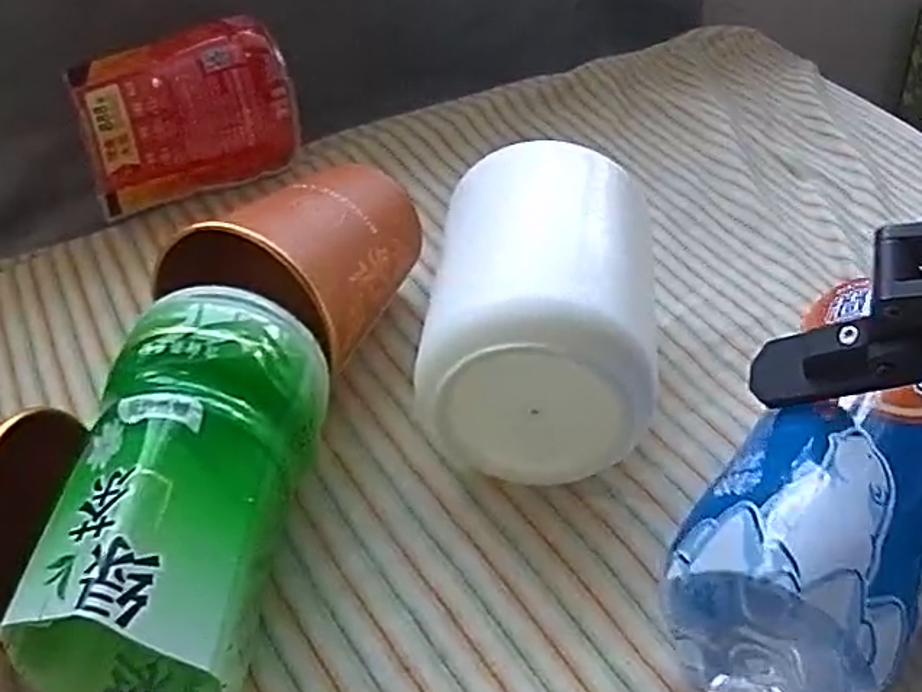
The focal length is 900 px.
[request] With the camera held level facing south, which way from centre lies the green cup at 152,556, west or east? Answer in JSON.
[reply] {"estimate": "east"}
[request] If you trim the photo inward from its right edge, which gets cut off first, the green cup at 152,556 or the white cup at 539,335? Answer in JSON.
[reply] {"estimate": "the white cup"}
